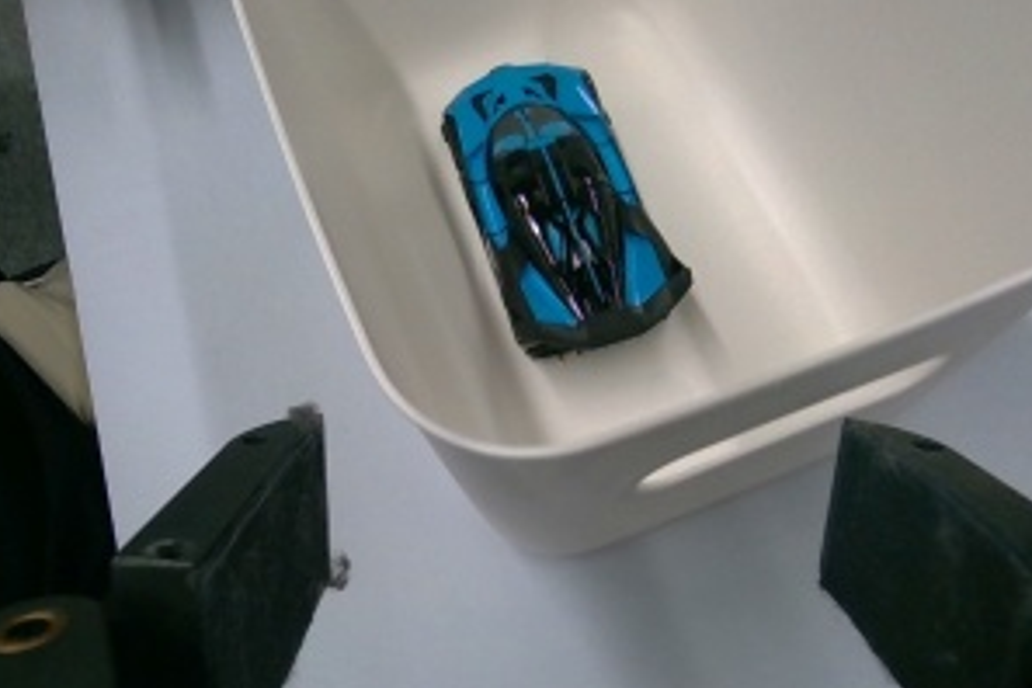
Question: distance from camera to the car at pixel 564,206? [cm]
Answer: around 29 cm

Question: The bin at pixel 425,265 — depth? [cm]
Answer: around 33 cm

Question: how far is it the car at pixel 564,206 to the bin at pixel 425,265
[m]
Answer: around 0.07 m

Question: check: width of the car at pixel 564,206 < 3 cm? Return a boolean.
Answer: false

